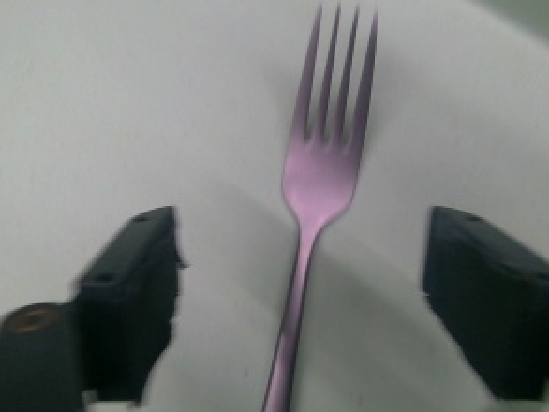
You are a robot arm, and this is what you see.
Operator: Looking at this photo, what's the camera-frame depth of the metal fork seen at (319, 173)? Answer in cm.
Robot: 13.5 cm
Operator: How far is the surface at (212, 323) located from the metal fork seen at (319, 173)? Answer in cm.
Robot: 6.1 cm
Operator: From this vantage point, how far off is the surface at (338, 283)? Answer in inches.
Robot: 5.2 in
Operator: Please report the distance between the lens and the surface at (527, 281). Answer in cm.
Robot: 6.5 cm
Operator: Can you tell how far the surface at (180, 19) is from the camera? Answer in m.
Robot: 0.146 m
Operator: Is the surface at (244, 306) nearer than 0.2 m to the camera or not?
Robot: yes
